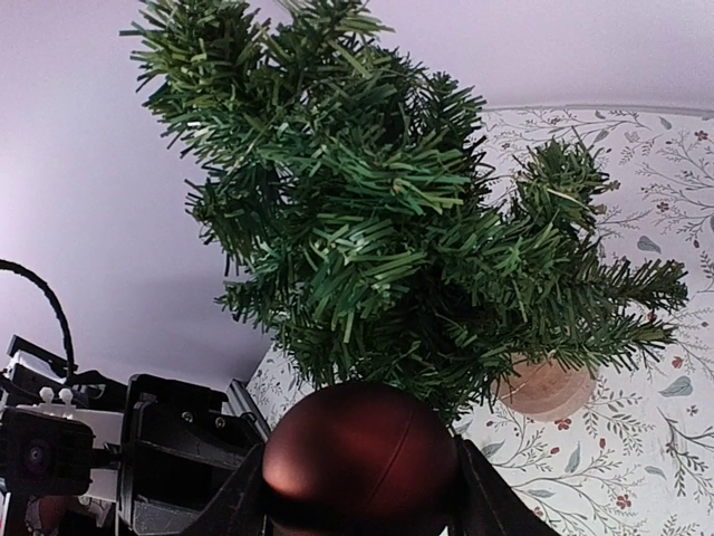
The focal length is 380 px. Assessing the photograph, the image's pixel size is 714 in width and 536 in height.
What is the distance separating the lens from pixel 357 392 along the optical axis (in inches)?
3.13

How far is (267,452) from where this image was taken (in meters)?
0.078

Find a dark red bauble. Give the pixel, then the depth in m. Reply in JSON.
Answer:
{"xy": [363, 448], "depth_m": 0.069}

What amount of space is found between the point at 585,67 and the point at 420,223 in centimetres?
50.6

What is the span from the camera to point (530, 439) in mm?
336

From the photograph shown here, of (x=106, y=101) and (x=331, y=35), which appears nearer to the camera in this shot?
(x=331, y=35)

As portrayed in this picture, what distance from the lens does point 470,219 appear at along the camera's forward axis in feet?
0.518

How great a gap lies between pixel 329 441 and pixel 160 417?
13.0cm

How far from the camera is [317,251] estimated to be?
0.143 metres

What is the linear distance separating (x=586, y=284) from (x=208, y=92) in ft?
0.538

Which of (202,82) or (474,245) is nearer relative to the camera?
(202,82)

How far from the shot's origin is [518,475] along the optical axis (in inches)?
12.74

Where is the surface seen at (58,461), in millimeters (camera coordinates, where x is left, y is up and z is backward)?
(126, -82, -110)

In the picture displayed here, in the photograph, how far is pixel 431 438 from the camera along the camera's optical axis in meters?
0.074

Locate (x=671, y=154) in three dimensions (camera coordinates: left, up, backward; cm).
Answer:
(-39.0, 13.9, -35.0)

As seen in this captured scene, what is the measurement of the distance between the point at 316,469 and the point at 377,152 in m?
0.088

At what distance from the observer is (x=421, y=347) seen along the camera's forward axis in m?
0.164

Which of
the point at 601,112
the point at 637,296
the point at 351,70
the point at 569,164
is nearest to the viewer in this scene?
the point at 351,70
